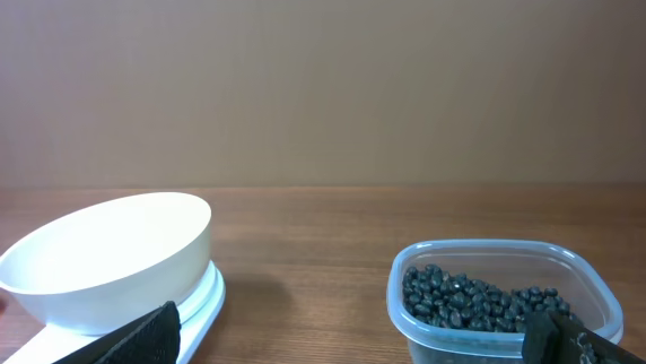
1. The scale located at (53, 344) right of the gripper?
no
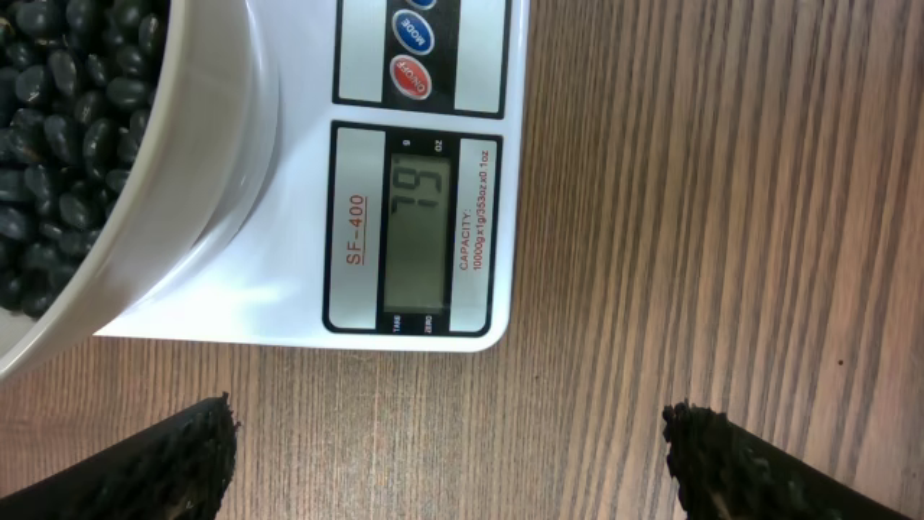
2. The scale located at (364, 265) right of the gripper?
no
